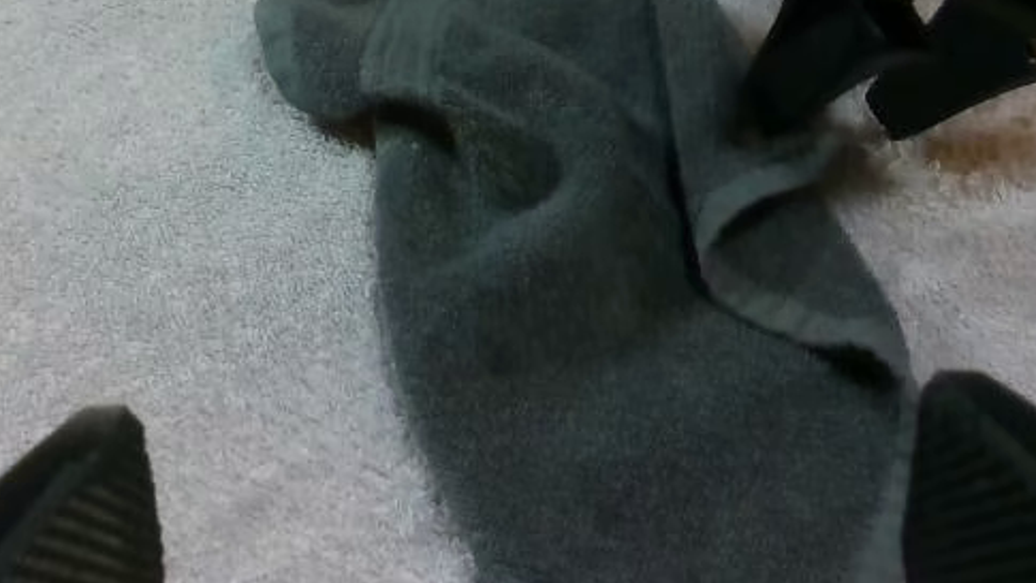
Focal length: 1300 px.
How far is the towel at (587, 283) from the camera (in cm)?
44.1
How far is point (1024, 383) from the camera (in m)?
0.405
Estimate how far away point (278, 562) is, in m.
0.366
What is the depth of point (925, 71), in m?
0.425
